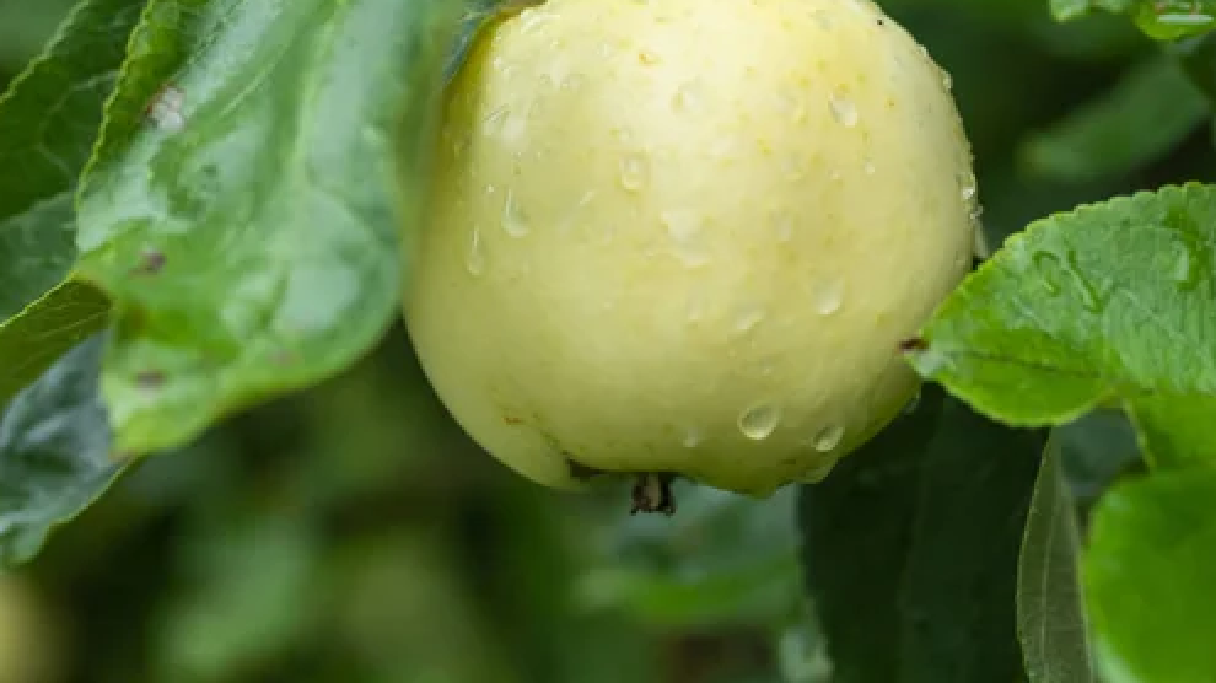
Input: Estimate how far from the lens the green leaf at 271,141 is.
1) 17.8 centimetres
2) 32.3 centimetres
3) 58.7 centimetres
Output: 2
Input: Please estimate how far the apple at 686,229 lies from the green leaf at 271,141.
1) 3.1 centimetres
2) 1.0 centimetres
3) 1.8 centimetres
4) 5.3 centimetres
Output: 4
